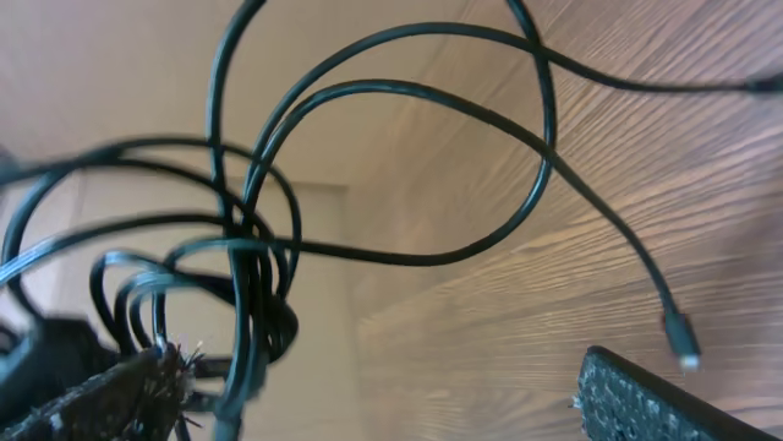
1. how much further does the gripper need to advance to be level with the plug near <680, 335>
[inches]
6.7
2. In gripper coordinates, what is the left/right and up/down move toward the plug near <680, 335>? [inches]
8.9 to the right, 5.5 down
